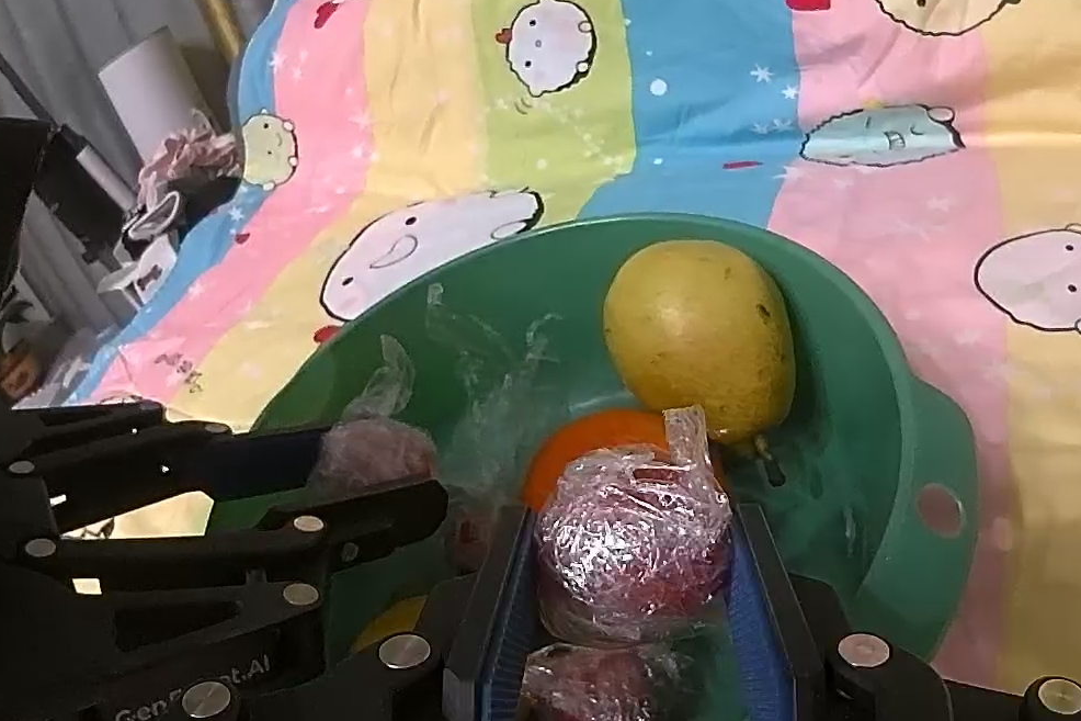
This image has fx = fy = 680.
<question>In a nearest-first ordering of the plastic-wrapped red fruit seen at [632, 542] and the yellow pear by distance from the camera, would placing the yellow pear first be correct or wrong?</question>
<answer>wrong</answer>
<question>Suppose the camera faces due south. Is the plastic-wrapped dark purple fruit seen at [373, 450] on the east or west side of the wrapped red fruit seen at [595, 709]?</question>
<answer>east</answer>
<question>Dragging both straight at the camera, does the wrapped red fruit seen at [595, 709] reach it before the plastic-wrapped red fruit seen at [632, 542]?</question>
<answer>no</answer>
<question>As a diptych made by cutting this image in two, which panel shows the part of the green bowl seen at [898, 391], right or left?</question>
<answer>right</answer>
<question>If things can only be pushed rightward in the camera's view, which of the wrapped red fruit seen at [595, 709] or the plastic-wrapped dark purple fruit seen at [373, 450] should be pushed to widen the gap between them?</question>
<answer>the wrapped red fruit</answer>
<question>Scanning the photo bottom row first and moving up, which gets encountered earlier, the yellow pear or the wrapped red fruit seen at [595, 709]?</question>
<answer>the wrapped red fruit</answer>
